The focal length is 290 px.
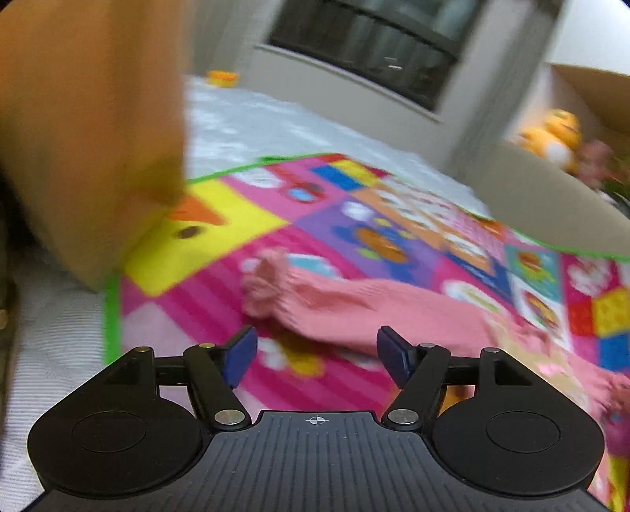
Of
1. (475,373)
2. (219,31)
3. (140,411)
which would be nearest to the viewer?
(140,411)

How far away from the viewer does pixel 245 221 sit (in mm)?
316

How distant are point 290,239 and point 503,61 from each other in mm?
2275

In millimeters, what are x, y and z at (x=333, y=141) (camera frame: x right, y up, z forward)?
(47, 348, 812)

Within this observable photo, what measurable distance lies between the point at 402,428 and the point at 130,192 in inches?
7.66

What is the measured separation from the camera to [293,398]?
181mm

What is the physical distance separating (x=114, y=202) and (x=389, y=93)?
212.5 cm

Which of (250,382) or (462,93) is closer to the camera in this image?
(250,382)

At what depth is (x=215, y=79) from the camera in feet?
3.17

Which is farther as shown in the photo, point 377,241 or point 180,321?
point 377,241

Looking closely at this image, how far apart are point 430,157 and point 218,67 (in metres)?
1.71

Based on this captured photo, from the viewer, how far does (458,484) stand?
0.04m

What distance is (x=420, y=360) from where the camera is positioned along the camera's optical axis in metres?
0.10

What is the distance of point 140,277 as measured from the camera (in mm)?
204

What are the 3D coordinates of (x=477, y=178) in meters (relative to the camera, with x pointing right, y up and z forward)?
(0.754, 0.388, 1.201)

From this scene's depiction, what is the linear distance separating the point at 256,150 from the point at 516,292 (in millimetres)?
590

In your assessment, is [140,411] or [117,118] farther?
[117,118]

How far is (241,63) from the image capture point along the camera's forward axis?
5.544ft

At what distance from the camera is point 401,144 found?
2000mm

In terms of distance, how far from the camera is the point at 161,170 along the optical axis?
7.04 inches

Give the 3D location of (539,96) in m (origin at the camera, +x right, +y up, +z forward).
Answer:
(1.114, 0.823, 0.977)

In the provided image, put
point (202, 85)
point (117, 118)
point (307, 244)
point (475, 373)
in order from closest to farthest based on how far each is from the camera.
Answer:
point (475, 373), point (117, 118), point (307, 244), point (202, 85)

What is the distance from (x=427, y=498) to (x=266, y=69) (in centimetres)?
228.5
